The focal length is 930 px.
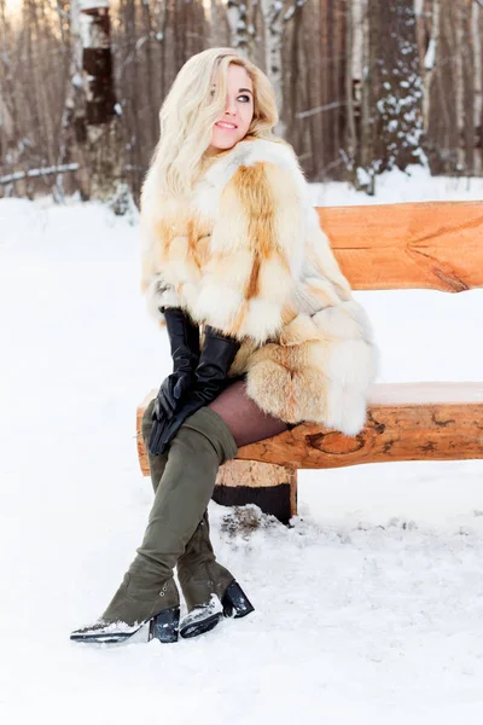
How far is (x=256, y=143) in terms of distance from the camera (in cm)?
291

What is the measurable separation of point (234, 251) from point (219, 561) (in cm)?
106

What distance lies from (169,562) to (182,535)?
81 mm

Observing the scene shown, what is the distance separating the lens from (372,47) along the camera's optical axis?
10.1 m

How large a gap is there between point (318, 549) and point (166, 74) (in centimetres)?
1418

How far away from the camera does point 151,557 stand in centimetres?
258

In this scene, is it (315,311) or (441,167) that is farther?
(441,167)

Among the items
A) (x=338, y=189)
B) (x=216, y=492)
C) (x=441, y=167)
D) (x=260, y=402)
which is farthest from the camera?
(x=441, y=167)

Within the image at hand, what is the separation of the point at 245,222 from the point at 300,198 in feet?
0.67

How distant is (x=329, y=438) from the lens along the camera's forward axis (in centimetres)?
300

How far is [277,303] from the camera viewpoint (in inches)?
110

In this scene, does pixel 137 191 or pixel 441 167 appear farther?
pixel 441 167

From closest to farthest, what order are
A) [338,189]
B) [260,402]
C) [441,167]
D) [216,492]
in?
[260,402], [216,492], [338,189], [441,167]

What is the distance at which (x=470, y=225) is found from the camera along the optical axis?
11.2 feet

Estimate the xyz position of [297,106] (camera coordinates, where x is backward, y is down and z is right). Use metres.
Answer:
(-17.41, -4.78, 1.05)

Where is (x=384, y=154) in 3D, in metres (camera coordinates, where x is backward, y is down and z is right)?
(-10.24, -2.29, 1.58)

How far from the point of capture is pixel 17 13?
59.2ft

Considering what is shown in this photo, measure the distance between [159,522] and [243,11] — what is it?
8.29m

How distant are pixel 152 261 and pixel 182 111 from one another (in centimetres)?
50

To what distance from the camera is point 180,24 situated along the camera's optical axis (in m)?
16.5

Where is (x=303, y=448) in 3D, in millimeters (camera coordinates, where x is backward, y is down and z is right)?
(-3023, 281, 202)

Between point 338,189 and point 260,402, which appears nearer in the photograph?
point 260,402

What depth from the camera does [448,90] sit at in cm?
1658
